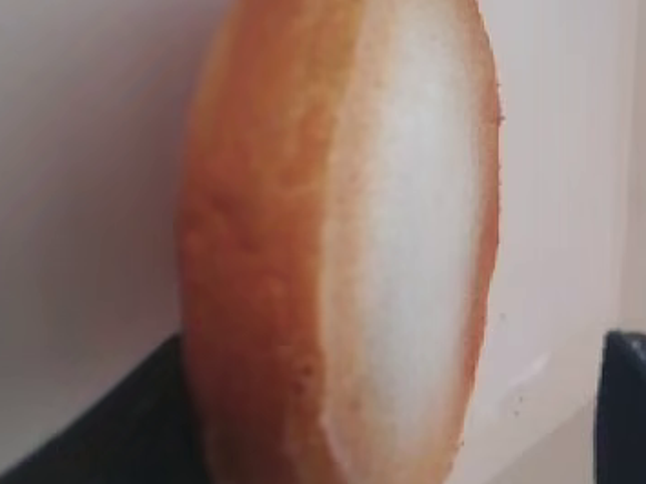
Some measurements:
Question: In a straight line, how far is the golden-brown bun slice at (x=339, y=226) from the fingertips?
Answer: About 38 millimetres.

